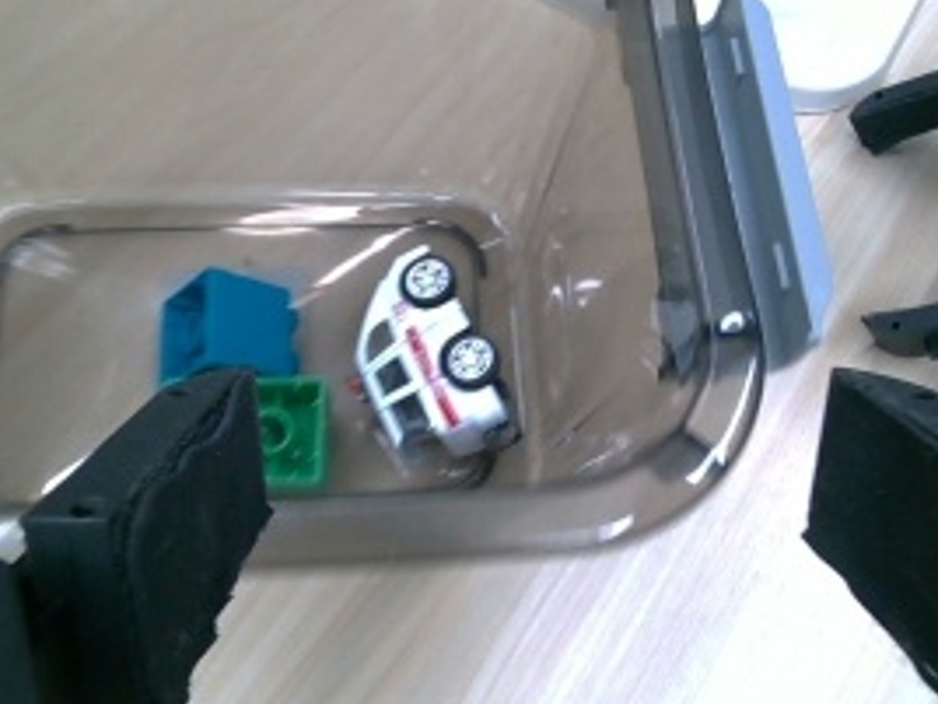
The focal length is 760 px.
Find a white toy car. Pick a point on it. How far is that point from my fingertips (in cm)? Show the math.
Where the fingertips would meet: pixel (536, 425), depth ≈ 11.4 cm
White toy car: pixel (428, 362), depth ≈ 21.6 cm
Forward = object depth - fingertip depth = 21.6 - 11.4 = 10.2 cm
Right of the fingertips ≈ -2.2 cm
Down from the fingertips ≈ -1.1 cm
Distance = sqrt(forward^2 + right^2 + down^2) = sqrt(10.2^2 + (-2.2)^2 + (-1.1)^2) = 10.5 cm
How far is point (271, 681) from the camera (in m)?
0.23
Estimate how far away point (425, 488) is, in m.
0.24
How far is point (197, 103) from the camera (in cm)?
29.4
